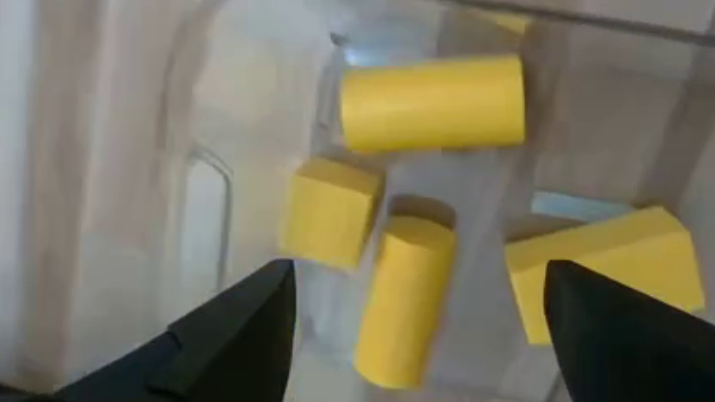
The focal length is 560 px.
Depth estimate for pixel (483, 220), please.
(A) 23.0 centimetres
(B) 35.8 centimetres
(A)
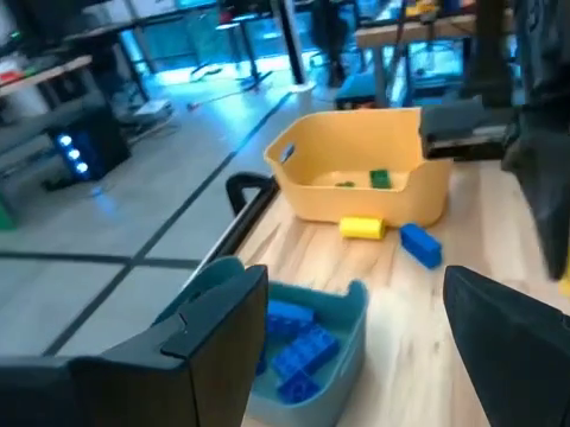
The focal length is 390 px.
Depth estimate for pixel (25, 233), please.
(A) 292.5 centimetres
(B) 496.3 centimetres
(A)
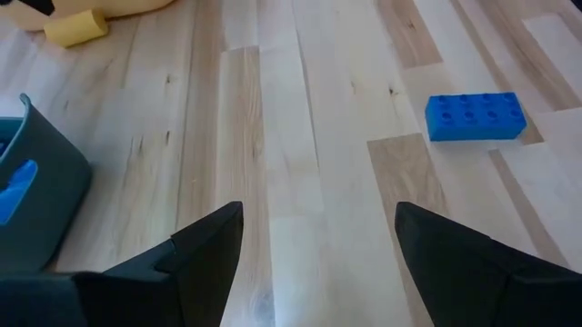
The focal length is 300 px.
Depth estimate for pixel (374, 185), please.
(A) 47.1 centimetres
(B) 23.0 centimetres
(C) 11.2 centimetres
(B)
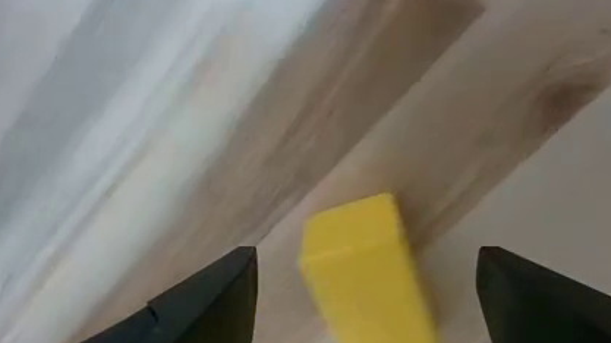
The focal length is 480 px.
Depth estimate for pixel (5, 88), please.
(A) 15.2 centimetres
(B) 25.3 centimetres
(A)
